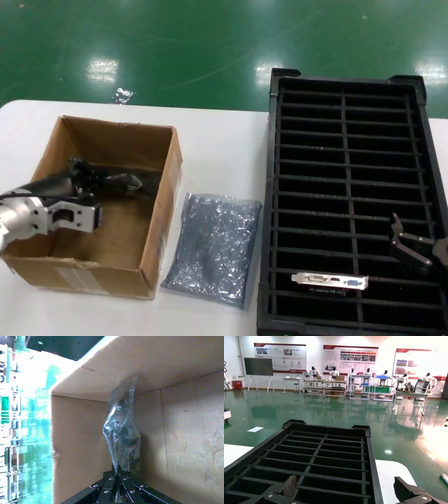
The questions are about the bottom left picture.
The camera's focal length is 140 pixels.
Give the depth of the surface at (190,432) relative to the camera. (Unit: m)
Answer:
Looks like 0.212 m.
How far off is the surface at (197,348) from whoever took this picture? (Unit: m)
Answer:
That's 0.136 m.
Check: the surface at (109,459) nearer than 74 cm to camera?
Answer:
yes
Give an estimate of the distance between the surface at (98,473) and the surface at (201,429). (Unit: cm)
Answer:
approx 20.2 cm
